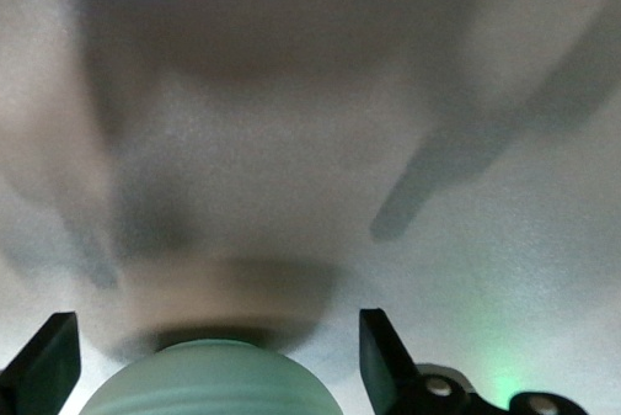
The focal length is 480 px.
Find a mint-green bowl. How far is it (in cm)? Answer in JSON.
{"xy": [204, 387], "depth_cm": 14.0}
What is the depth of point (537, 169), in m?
0.128
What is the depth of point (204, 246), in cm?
15.1
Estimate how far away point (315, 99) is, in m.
0.106
